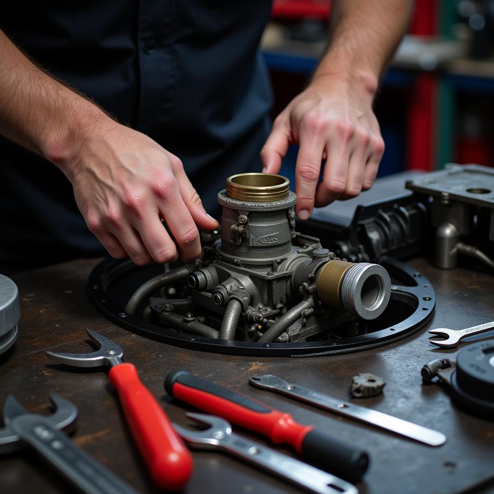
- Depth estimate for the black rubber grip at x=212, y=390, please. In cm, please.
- That's 84.0 cm.
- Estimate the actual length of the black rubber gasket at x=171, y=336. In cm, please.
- Best guess, 31.5 cm.
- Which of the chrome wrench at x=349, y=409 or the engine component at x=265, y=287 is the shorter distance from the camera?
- It's the chrome wrench.
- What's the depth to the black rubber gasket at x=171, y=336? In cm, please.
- Depth: 96.9 cm.
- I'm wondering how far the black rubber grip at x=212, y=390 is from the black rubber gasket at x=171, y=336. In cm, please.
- Close to 13.9 cm.
